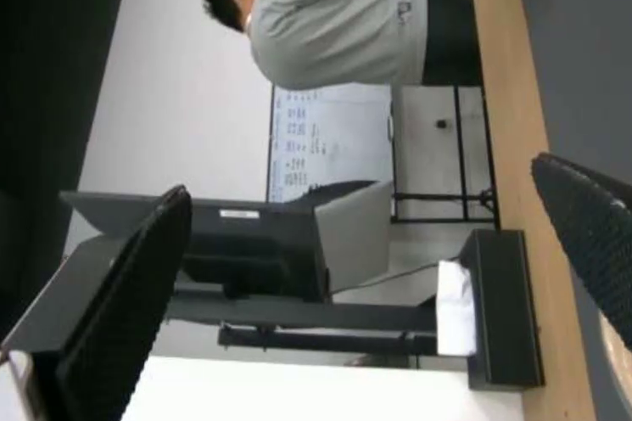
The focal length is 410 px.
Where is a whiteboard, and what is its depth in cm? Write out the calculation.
Pixel: (332, 134)
Edge pixels: (270, 143), (391, 141)
Size in pixels = √((391 − 270)² + (143 − 141)²) = 121 px
Real size ≈ 94.5 cm
Distance = focal length × real size / size in pixels = 410 × 94.5 / 121 = 320.2 cm
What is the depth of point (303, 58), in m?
1.521
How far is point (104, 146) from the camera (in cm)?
339.8
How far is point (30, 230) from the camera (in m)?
2.986
